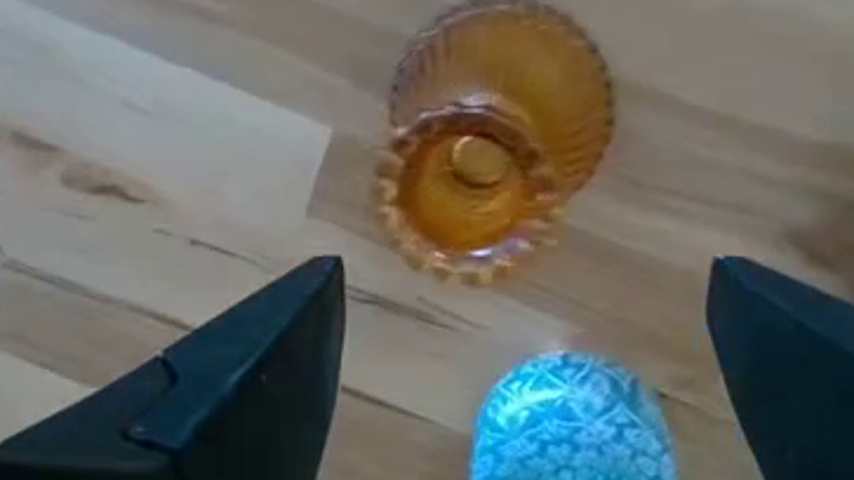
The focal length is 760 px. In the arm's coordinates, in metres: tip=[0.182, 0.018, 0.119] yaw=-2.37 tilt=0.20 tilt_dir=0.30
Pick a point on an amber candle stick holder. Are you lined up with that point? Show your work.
Amber candle stick holder: pixel (504, 107)
Spot straight below the gripper: (559, 188)
Gap right in the image ≈ -0.012 m
Gap up in the image ≈ 0.017 m
Image right, in the arm's axes = (cos(yaw), sin(yaw)) = (cos(-2.37), sin(-2.37)) = (-0.717, -0.697)
Image up, in the arm's axes = (-sin(yaw), cos(yaw)) = (0.697, -0.717)
Move = gap right × image right + gap up × image up = -0.012 × (-0.717, -0.697) + 0.017 × (0.697, -0.717) = (0.020, -0.004) m
Target = tip + move = (0.182, 0.018) + (0.020, -0.004) = (0.202, 0.014) m
Length of the move = √(0.020² + (-0.004)²) = 0.02040 m
Lined up (within 0.02 m)? 0.02040 ≥ 0.02, so no
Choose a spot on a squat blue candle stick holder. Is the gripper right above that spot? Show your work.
Squat blue candle stick holder: pixel (572, 460)
Spot straight below the gripper: (559, 188)
Gap right in the image ≈ 0.004 m
Gap up in the image ≈ -0.098 m
Image right, in the arm's axes = (cos(yaw), sin(yaw)) = (cos(-2.37), sin(-2.37)) = (-0.717, -0.697)
Image up, in the arm's axes = (-sin(yaw), cos(yaw)) = (0.697, -0.717)
Move = gap right × image right + gap up × image up = 0.004 × (-0.717, -0.697) + (-0.098) × (0.697, -0.717) = (-0.071, 0.067) m
Target = tip + move = (0.182, 0.018) + (-0.071, 0.067) = (0.111, 0.085) m
Length of the move = √((-0.071)² + 0.067²) = 0.098 m
Lined up (within 0.02 m)? 0.098 ≥ 0.02, so no
